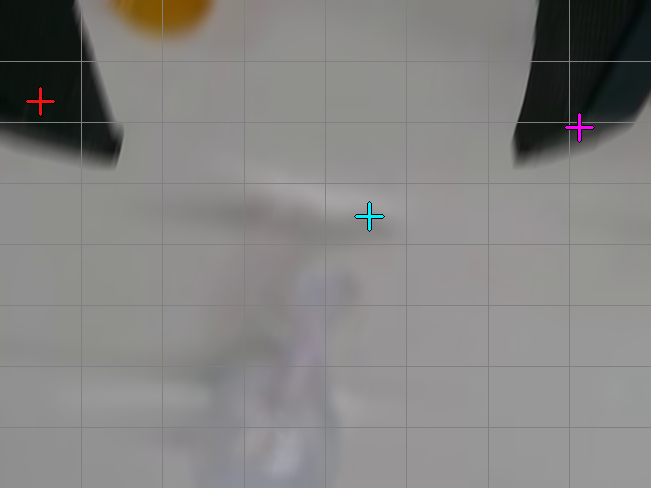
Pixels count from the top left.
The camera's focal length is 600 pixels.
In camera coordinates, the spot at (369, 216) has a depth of 26.5 centimetres.
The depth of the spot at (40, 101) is 8.4 centimetres.
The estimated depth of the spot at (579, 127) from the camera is 7.6 centimetres.
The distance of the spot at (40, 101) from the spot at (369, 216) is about 19.1 centimetres.
